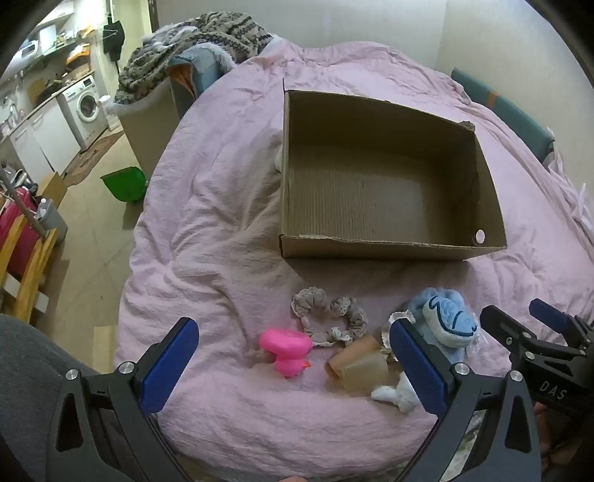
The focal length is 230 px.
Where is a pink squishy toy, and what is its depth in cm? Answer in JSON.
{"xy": [289, 345], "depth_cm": 18.3}
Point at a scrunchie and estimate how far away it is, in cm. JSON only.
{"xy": [310, 298], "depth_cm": 22.7}
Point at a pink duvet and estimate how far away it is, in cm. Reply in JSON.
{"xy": [205, 260], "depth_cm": 26.0}
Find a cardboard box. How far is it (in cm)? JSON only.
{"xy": [380, 180], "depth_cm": 31.1}
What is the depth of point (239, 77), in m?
0.499
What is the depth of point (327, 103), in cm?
23.4
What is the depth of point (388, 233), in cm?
29.1
